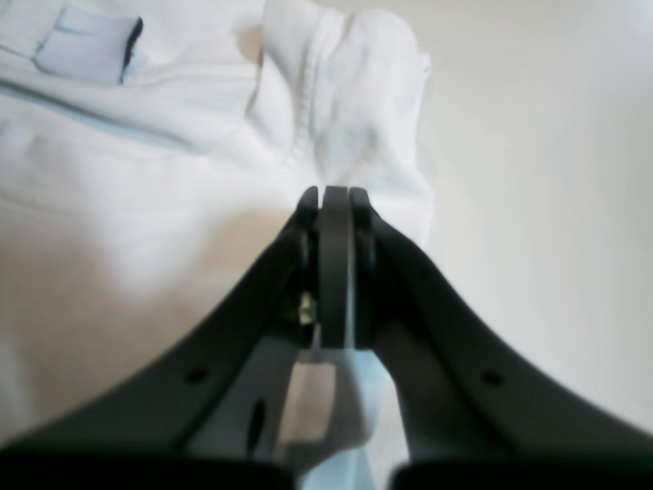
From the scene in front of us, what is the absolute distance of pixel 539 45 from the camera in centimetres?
20.3

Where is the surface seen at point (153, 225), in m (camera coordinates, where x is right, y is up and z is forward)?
(-0.068, 0.008, 0.149)

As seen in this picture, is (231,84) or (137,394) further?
(231,84)

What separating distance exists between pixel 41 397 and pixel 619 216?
0.257 meters

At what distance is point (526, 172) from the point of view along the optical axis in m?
0.180

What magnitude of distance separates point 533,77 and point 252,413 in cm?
21.7

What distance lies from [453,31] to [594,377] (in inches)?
7.27

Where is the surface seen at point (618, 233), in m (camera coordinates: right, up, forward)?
(0.143, 0.006, 0.176)

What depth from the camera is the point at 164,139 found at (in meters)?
0.158

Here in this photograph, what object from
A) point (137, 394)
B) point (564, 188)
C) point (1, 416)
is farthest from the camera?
point (564, 188)

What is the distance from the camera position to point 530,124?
18.8 centimetres

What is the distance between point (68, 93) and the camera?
155 mm

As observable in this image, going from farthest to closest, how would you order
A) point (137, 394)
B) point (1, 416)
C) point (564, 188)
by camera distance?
point (564, 188) → point (1, 416) → point (137, 394)

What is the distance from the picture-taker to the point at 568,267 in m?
0.168

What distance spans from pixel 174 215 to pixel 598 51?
24.6cm

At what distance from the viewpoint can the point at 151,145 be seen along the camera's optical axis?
0.518 feet

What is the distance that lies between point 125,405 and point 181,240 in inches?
4.13

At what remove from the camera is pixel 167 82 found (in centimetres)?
16.2

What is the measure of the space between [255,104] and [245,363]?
0.125 meters

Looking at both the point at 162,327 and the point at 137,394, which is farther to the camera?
the point at 162,327

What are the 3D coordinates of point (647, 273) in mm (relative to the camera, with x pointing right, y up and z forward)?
(155, -14, 172)

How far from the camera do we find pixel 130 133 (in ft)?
0.519
